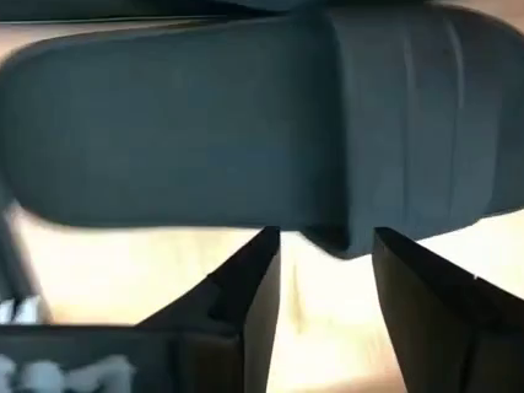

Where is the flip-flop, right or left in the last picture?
right

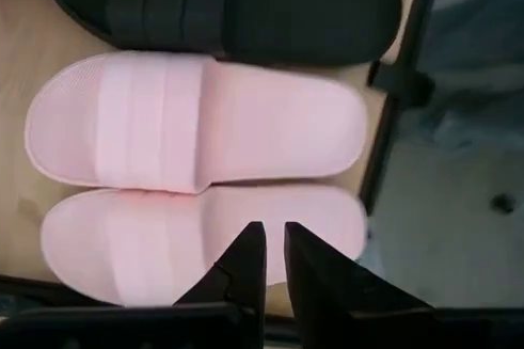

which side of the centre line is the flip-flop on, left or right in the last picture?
left

